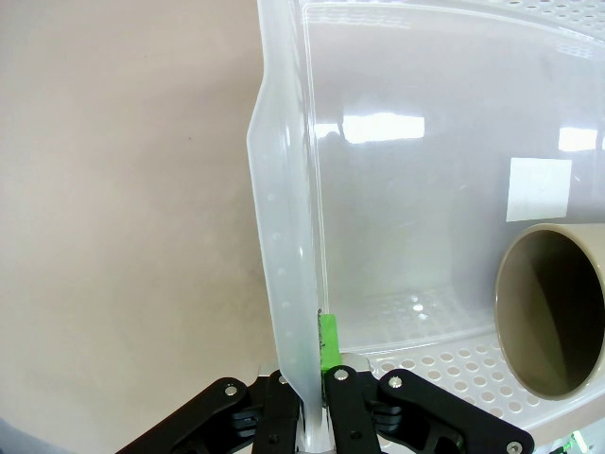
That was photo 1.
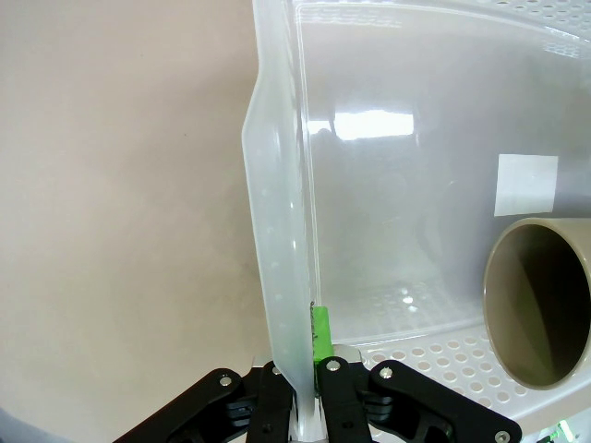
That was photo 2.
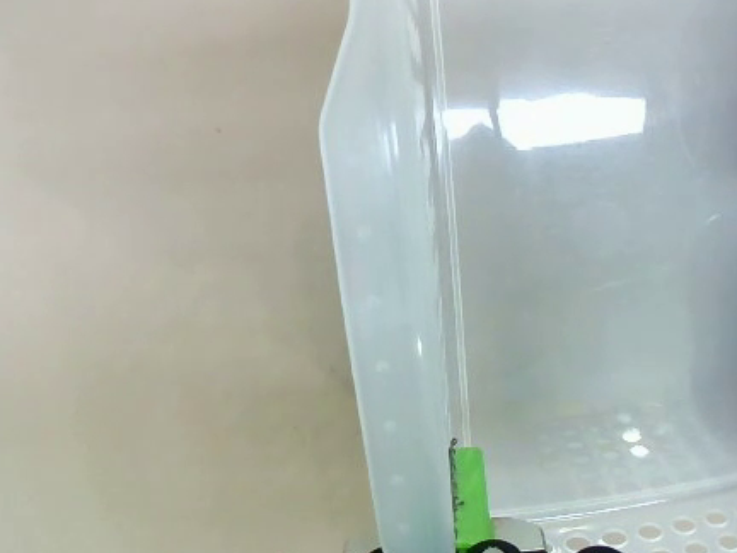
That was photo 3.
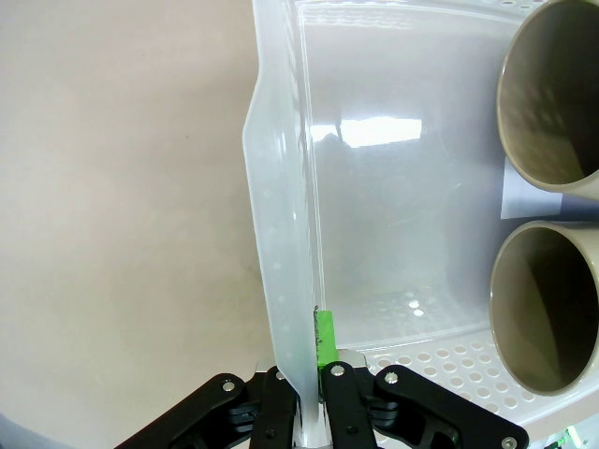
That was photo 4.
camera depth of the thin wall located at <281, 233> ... 8 centimetres
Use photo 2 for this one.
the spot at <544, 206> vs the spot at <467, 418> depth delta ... 11 centimetres
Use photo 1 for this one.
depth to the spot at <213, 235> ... 18 centimetres
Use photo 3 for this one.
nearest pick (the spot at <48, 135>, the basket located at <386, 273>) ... the basket located at <386, 273>
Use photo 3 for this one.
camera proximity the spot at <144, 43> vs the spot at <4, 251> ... the spot at <144, 43>
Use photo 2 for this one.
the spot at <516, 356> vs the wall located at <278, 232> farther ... the spot at <516, 356>
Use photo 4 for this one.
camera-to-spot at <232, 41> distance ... 15 centimetres
